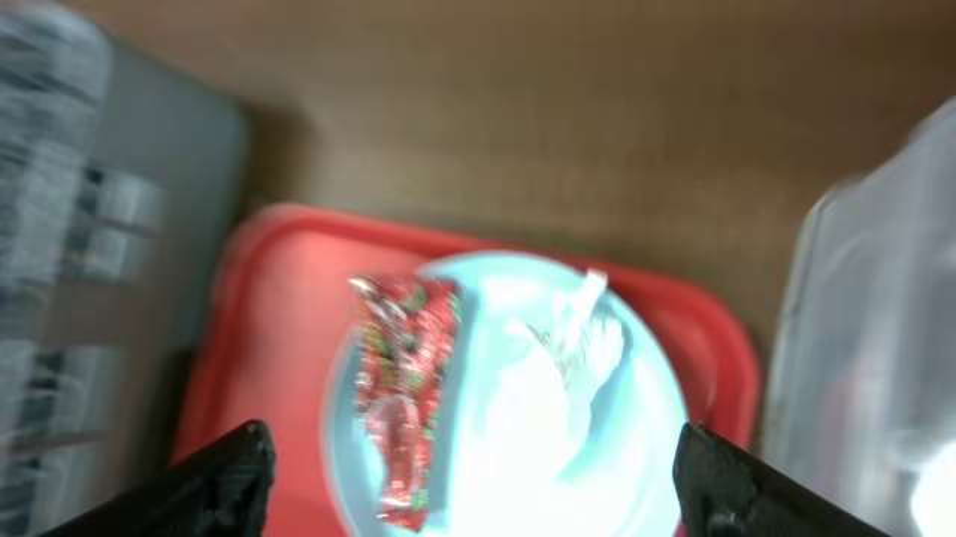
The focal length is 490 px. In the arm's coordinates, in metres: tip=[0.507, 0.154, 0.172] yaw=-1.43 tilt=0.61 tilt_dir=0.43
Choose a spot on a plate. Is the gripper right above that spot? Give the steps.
Plate: pixel (608, 498)
Spot straight below the gripper: (536, 380)
Gap right in the image ~ 0.035 m
Gap up in the image ~ -0.059 m
Image right, in the arm's axes = (cos(yaw), sin(yaw)) = (cos(-1.43), sin(-1.43)) = (0.140, -0.990)
Image up, in the arm's axes = (-sin(yaw), cos(yaw)) = (0.990, 0.140)
Move = gap right * image right + gap up * image up = 0.035 * (0.140, -0.990) + (-0.059) * (0.990, 0.140) = (-0.054, -0.043) m
Target = tip + move = (0.507, 0.154) + (-0.054, -0.043) = (0.453, 0.111) m
Length of the move = sqrt((-0.054)**2 + (-0.043)**2) = 0.069 m
Lined up (within 0.02 m)? 0.069 >= 0.02, so no
